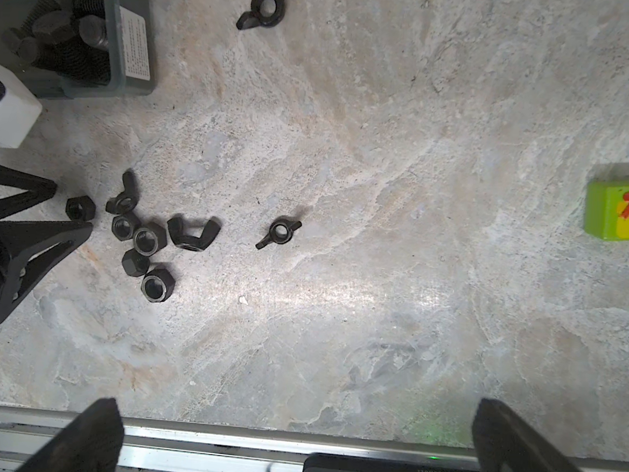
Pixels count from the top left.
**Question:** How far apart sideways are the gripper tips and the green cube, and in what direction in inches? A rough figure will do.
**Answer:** 7 inches right

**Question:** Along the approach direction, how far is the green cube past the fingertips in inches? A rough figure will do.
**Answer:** Approx. 5 inches

